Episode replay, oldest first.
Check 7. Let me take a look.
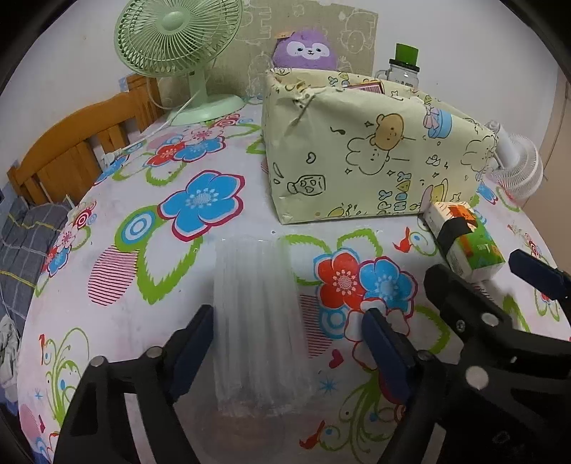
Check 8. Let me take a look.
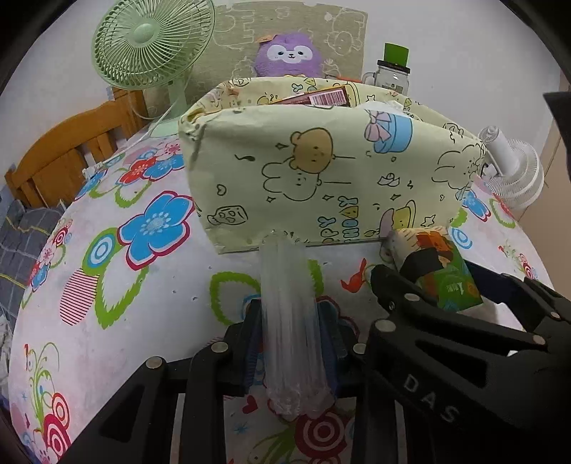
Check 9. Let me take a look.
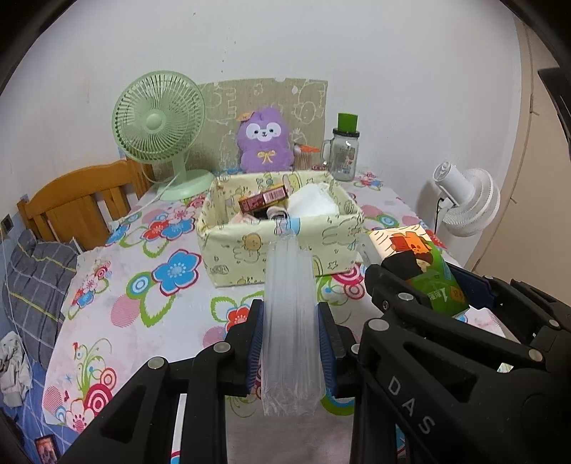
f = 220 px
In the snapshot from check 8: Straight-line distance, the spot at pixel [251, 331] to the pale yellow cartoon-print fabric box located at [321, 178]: 3.1 inches.
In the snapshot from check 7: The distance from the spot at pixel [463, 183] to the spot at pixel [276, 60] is 17.3 inches.
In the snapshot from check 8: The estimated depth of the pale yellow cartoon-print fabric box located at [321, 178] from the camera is 4.1 inches.
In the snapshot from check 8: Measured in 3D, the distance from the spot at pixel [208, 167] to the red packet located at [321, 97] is 5.0 inches.
